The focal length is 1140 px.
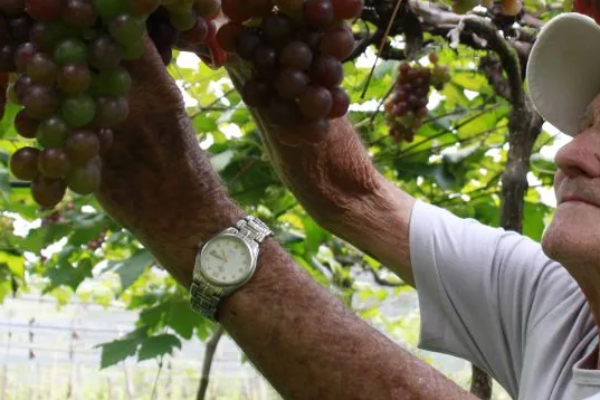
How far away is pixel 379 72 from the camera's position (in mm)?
3342

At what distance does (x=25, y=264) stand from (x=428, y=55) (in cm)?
449

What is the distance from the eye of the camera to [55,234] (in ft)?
12.3

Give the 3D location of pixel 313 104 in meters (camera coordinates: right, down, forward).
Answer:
(0.01, -0.08, 0.97)

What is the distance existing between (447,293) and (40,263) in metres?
4.56

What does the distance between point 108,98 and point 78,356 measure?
17.8 metres

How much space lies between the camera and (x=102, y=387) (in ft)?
61.2

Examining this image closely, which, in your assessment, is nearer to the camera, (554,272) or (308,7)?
(308,7)

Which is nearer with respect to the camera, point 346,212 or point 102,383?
point 346,212

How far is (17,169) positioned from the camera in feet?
2.66

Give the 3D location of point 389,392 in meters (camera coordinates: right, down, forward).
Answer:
(0.09, 0.19, 1.10)

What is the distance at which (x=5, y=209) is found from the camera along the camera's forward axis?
5056 mm

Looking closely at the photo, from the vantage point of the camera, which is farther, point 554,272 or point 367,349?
point 554,272

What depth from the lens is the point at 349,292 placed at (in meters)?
6.09

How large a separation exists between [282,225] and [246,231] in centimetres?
281

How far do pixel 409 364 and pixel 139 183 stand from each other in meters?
0.32

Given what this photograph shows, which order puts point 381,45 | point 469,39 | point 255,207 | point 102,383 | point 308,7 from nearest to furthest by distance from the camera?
point 308,7 < point 381,45 < point 469,39 < point 255,207 < point 102,383

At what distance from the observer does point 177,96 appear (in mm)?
986

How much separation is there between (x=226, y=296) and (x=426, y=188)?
335 centimetres

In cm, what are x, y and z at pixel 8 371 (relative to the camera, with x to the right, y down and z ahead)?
(-450, 266, 1809)

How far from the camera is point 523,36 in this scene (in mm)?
2671

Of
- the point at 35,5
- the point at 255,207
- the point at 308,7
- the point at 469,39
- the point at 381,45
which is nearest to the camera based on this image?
the point at 35,5

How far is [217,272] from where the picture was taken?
1080 millimetres
